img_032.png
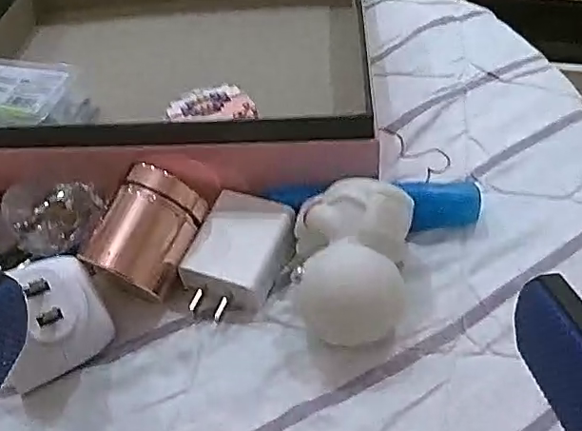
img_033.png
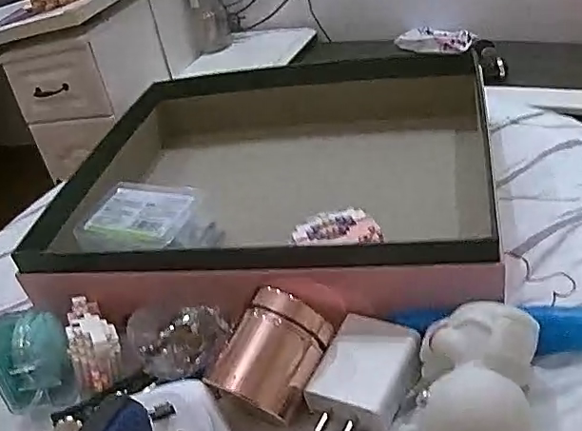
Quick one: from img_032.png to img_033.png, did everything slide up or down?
down
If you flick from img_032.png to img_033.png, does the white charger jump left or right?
right
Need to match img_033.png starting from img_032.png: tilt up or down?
up
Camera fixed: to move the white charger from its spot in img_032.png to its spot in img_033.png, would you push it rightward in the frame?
yes
